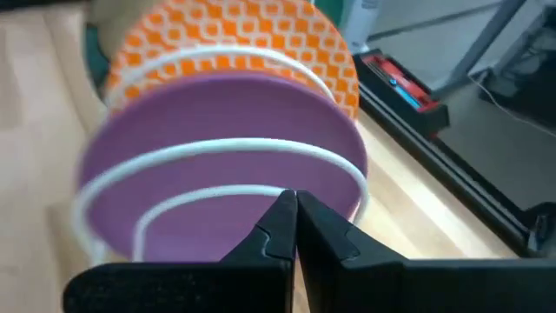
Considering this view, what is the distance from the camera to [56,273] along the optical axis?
0.809 ft

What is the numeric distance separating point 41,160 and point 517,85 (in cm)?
230.8

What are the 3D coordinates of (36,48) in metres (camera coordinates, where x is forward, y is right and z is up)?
(0.426, -0.365, 0.161)

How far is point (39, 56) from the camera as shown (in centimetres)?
41.4

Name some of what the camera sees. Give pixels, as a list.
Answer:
- round flat purple plate (225,130)

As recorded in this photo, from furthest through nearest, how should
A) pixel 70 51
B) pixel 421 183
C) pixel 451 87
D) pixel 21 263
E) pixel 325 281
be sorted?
pixel 451 87, pixel 70 51, pixel 421 183, pixel 21 263, pixel 325 281

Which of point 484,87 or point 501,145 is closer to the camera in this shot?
point 501,145

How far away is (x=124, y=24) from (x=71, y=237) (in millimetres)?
207

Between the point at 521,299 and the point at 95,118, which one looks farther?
the point at 95,118

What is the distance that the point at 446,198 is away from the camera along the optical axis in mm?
342

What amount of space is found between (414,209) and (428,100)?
1001 millimetres

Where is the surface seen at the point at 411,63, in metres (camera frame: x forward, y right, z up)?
(2.032, 0.968, 0.654)

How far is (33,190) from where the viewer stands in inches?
11.43

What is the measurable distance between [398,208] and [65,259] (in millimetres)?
342

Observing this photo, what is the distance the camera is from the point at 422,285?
0.114 ft

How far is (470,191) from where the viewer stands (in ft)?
1.094

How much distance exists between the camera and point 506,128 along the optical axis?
171.3 cm

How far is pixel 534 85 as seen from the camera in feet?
5.487
